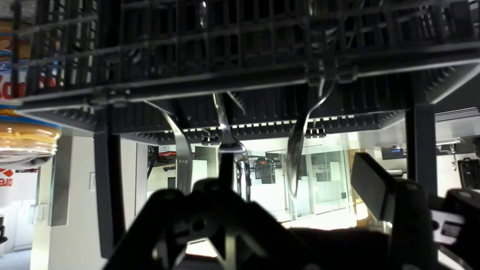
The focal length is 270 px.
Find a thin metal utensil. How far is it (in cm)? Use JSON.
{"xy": [232, 147], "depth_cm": 20.3}
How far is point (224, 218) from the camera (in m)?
0.10
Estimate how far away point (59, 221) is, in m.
1.69
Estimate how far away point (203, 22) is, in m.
0.13
